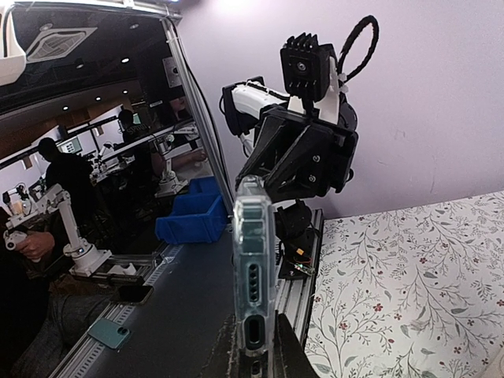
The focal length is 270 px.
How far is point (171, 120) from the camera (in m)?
0.919
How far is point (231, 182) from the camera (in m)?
0.894
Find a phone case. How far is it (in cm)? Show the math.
Position in the image: (254, 220)
Endpoints: (235, 276), (274, 276)
Apparent size = 274 − 235 = 39 px
True size ≈ 1.1 cm
Distance = focal length × true size / apparent size = 270 × 1.1 / 39 = 7.6 cm
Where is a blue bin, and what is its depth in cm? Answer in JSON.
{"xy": [197, 220], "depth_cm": 81.9}
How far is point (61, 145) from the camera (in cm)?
270.2
